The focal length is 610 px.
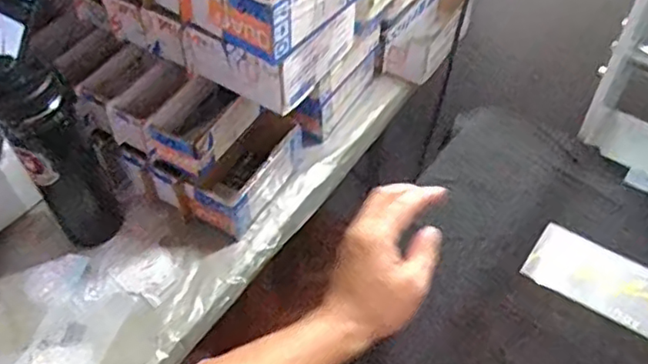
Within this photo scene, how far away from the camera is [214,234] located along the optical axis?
2.554 ft

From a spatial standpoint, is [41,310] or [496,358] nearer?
[496,358]

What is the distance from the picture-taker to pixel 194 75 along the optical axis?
2.367ft

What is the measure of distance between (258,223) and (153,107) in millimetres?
202

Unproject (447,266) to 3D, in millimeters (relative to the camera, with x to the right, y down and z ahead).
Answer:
(117, 81, 590)

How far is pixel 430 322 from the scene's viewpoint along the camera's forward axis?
1.786ft

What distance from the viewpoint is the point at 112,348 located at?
691 mm

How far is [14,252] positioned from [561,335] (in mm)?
644

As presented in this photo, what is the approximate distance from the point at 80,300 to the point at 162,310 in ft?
0.36

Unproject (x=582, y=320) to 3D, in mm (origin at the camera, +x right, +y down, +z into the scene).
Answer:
(230, 124, 563)

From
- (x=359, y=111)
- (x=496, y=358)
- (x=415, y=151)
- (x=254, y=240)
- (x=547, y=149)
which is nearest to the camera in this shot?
(x=496, y=358)

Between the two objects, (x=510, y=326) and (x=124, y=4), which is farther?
(x=124, y=4)

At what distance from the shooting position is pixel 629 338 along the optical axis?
551 millimetres

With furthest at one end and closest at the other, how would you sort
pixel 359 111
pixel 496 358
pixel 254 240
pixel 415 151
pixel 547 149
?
1. pixel 415 151
2. pixel 359 111
3. pixel 254 240
4. pixel 547 149
5. pixel 496 358

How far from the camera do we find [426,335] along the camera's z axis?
0.54 metres

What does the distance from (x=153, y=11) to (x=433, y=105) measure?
0.48 meters

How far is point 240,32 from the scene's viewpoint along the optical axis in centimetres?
63.0

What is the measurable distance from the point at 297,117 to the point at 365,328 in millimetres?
430

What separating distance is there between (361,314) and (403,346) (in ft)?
0.25

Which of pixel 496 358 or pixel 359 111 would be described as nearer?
pixel 496 358

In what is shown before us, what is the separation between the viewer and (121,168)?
0.79m

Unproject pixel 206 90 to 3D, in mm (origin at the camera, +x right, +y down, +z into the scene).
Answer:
(-145, -113, 748)

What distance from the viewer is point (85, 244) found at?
30.74 inches
